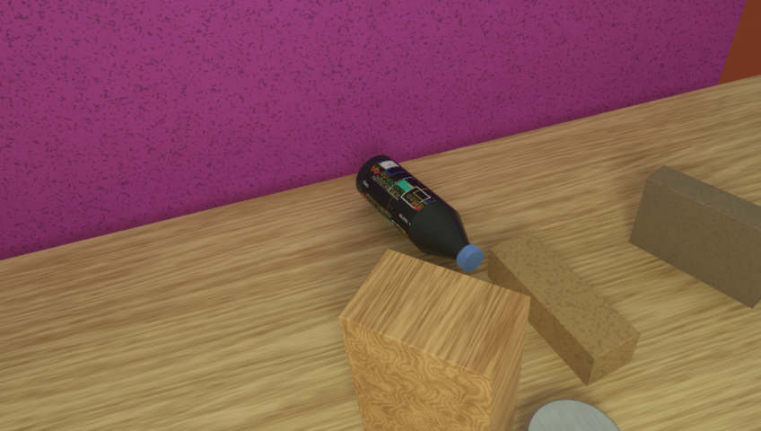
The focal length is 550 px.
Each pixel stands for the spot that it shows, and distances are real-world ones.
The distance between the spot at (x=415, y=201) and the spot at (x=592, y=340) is 255 millimeters.
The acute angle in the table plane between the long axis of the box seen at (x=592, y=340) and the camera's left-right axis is 64 deg.
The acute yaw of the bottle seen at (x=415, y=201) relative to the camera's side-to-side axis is 57 deg.
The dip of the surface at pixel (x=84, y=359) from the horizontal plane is 0 deg.
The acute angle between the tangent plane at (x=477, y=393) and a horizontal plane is 90 deg.
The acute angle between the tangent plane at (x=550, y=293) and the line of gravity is 90 deg.
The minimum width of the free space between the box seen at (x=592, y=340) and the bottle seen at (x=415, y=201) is 6 millimeters.
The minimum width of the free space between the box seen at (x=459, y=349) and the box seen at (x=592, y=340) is 84 millimeters.
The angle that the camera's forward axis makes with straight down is 49 deg.
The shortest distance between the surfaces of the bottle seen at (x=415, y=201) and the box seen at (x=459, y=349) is 136 millimeters.
